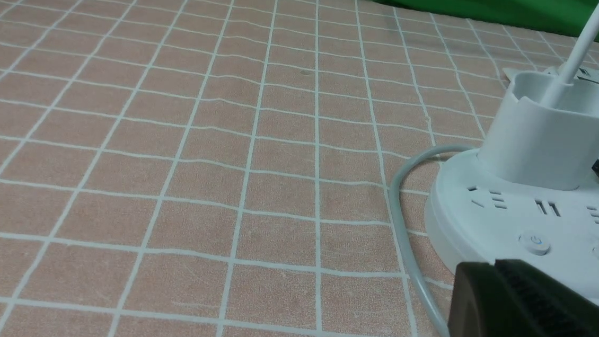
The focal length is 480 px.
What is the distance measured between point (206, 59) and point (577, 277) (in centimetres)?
36.3

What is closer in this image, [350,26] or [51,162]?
[51,162]

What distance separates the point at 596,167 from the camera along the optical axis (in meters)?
0.381

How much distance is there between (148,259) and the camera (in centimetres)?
27.7

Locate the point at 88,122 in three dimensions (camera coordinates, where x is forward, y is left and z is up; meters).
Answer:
(0.372, 0.161, 0.035)

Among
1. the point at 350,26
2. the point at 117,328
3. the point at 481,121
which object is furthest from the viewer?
the point at 350,26

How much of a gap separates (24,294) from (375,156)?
0.819 ft

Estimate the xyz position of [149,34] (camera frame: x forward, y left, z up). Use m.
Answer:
(0.499, 0.153, 0.138)

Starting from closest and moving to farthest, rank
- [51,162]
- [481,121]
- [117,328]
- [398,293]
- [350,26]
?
[117,328] → [398,293] → [51,162] → [481,121] → [350,26]

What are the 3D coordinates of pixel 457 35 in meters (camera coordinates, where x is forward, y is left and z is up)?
(0.588, -0.194, 0.164)

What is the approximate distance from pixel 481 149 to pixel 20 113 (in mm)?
342

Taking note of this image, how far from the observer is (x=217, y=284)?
26.8 centimetres

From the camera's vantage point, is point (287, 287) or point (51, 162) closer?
point (287, 287)

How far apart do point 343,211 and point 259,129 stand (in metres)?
0.109

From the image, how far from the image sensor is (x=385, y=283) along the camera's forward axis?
0.917ft

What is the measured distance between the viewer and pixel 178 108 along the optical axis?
399 mm

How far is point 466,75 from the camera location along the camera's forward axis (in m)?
0.504

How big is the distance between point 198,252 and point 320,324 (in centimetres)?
8.4

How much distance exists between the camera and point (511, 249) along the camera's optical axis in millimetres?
267

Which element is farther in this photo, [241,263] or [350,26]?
[350,26]

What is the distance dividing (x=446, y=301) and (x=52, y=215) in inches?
9.47

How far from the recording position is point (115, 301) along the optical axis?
0.832 ft

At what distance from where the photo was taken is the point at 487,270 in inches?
4.23
